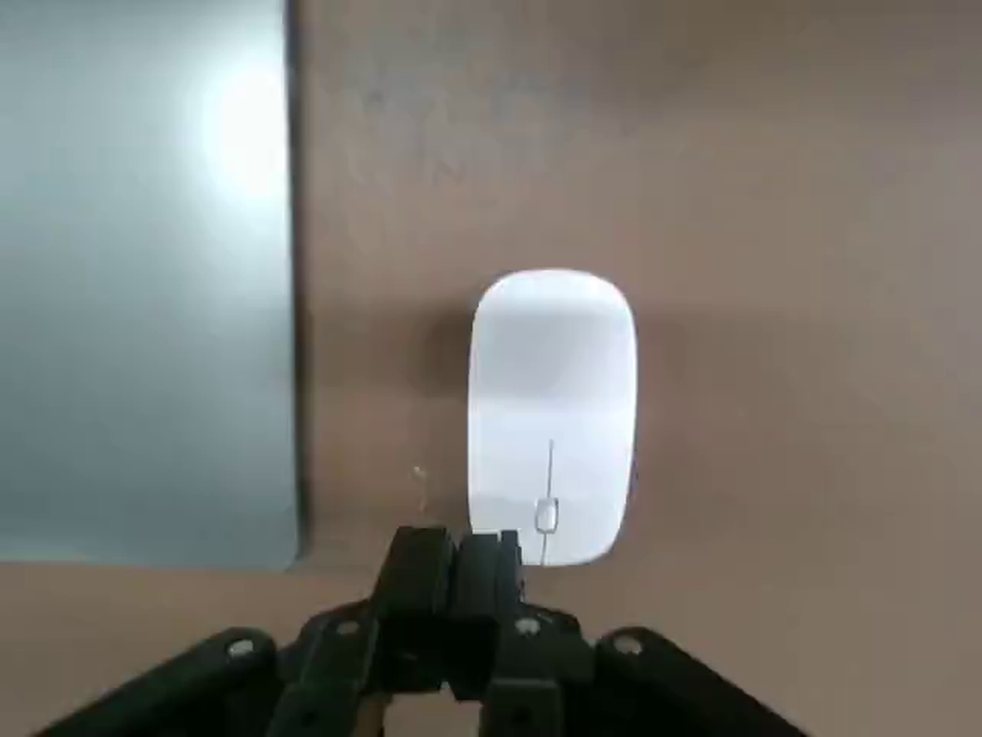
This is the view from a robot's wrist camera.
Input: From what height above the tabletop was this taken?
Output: approximately 216 millimetres
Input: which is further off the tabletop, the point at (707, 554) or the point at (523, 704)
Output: the point at (523, 704)
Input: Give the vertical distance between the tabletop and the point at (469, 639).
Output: approximately 121 millimetres
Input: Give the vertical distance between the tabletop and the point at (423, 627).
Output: approximately 121 millimetres
